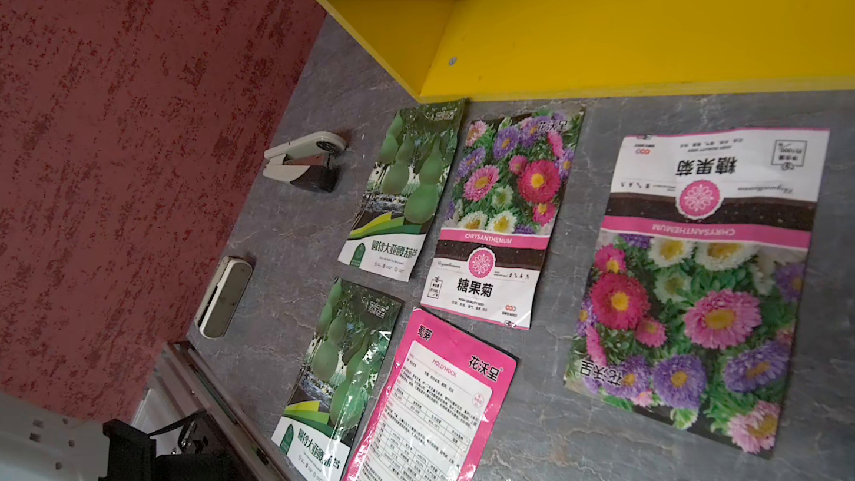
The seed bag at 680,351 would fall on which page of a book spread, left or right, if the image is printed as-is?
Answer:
Right.
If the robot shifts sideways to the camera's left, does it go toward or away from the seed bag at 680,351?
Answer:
Away from.
